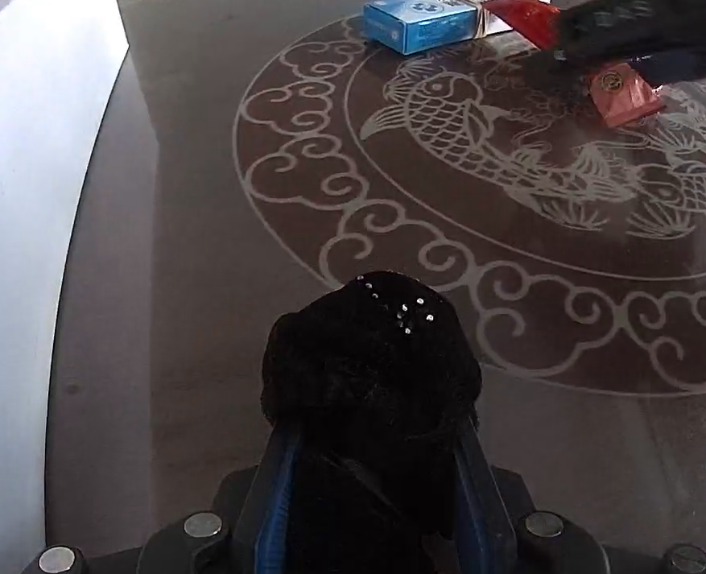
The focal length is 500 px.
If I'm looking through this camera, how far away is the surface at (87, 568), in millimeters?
Close to 66 millimeters.
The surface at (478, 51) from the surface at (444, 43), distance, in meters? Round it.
Around 0.02 meters.
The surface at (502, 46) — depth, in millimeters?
I'd estimate 283 millimeters.
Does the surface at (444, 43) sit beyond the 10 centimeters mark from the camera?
Yes.
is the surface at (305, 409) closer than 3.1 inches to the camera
No.
